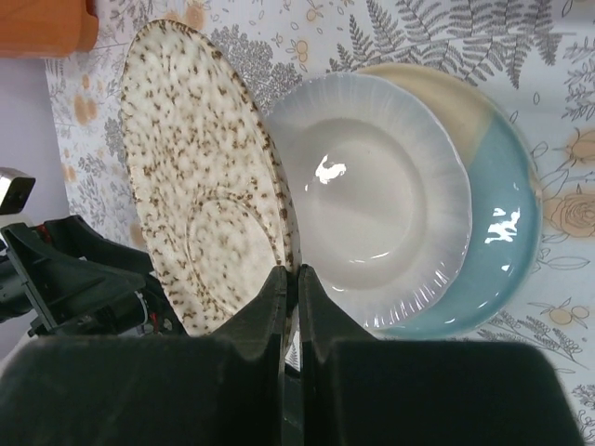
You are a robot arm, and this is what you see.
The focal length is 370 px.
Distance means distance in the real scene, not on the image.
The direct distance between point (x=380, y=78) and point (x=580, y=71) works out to 4 inches.
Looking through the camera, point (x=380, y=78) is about 9 inches away.
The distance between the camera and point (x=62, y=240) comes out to 16 inches.
